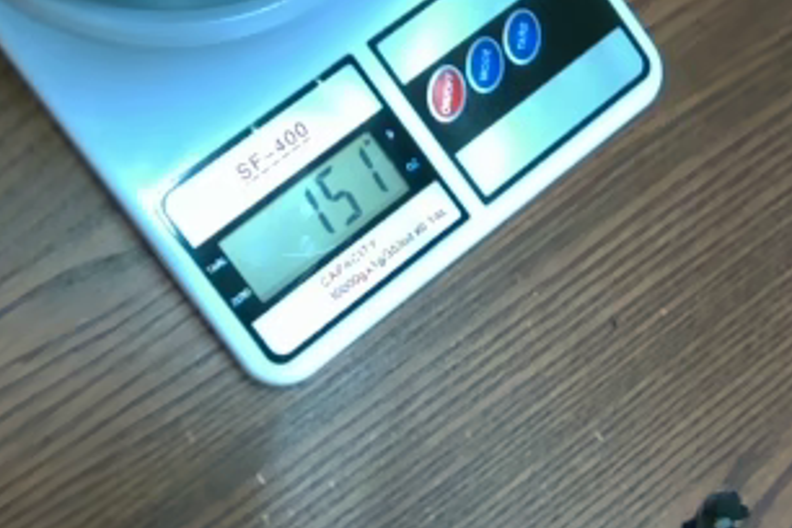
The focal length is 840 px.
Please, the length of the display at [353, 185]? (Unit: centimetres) 5.2 cm
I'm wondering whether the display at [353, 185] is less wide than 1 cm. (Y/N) N
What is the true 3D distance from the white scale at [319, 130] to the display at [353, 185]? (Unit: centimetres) 1.7 cm
